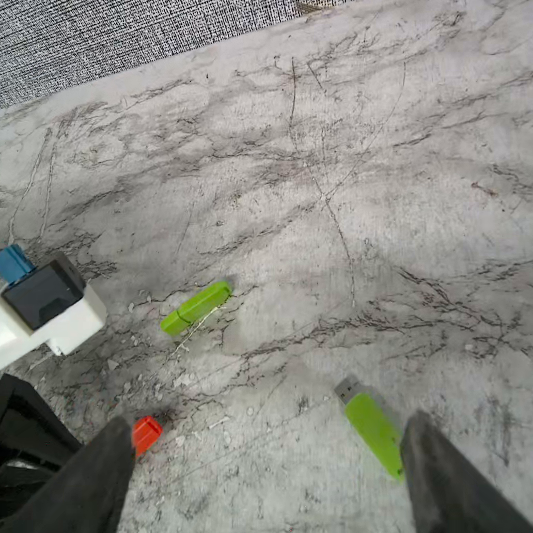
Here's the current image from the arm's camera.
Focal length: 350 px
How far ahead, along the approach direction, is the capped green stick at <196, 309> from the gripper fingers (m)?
Approx. 0.167 m.
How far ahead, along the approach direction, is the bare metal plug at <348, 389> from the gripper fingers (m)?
Approx. 0.103 m.
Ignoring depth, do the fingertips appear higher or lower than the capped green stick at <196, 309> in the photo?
The fingertips are lower in the photo.
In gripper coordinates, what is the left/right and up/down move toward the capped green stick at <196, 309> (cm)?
Aligning the claw with the capped green stick at <196, 309> in the gripper's own frame takes 6.2 cm to the left and 8.3 cm down.
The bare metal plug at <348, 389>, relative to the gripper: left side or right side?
Easy: right.
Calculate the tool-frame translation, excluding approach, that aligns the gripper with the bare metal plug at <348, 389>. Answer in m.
In the tool frame, pointing the fingers straight at the bare metal plug at <348, 389> calls for a shift of 0.051 m to the right and 0.097 m down.
